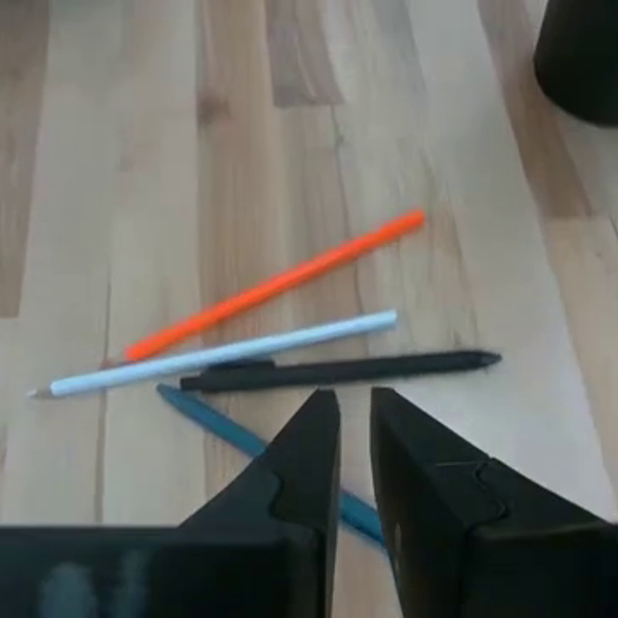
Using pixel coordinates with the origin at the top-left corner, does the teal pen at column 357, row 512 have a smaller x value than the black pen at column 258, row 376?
No.

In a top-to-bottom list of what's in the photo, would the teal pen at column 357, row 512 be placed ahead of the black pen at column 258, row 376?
No.

